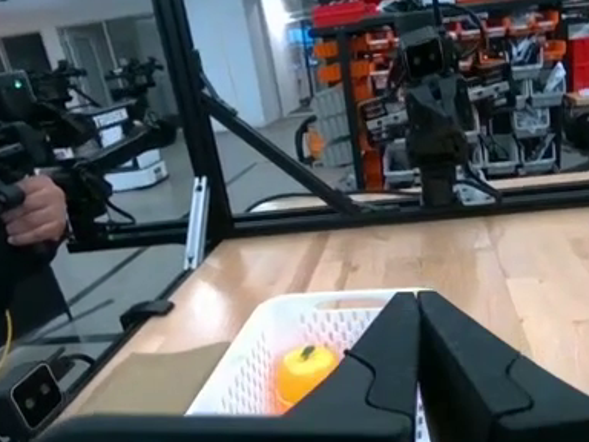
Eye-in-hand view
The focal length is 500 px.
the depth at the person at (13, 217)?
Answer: 0.60 m
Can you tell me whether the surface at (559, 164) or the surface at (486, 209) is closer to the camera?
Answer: The surface at (486, 209)
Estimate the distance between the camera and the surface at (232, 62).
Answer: 4.69 m
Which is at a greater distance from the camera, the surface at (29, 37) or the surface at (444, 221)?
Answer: The surface at (29, 37)
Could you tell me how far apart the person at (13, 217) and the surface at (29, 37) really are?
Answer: 4.64 m
